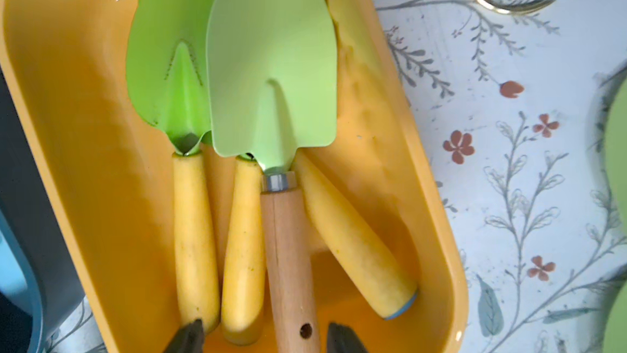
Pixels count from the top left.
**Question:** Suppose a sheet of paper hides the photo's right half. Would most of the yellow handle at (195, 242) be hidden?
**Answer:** no

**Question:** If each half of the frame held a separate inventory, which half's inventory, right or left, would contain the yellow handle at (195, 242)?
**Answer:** left

